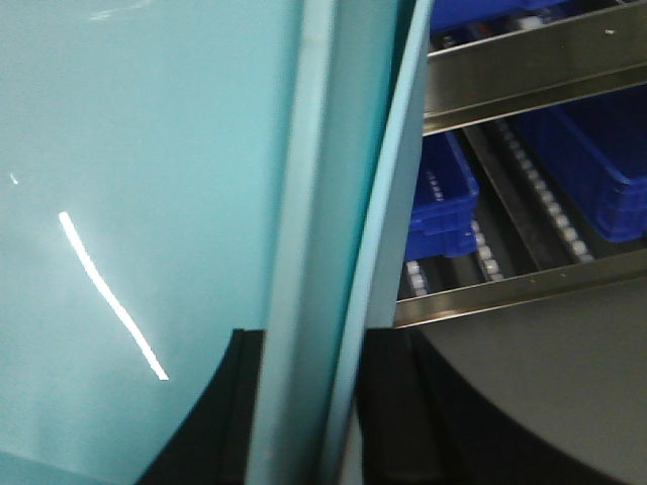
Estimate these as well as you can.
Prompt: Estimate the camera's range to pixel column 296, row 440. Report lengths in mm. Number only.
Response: 88

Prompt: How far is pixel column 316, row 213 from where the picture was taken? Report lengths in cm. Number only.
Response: 9

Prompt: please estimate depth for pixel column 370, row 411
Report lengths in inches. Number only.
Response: 3

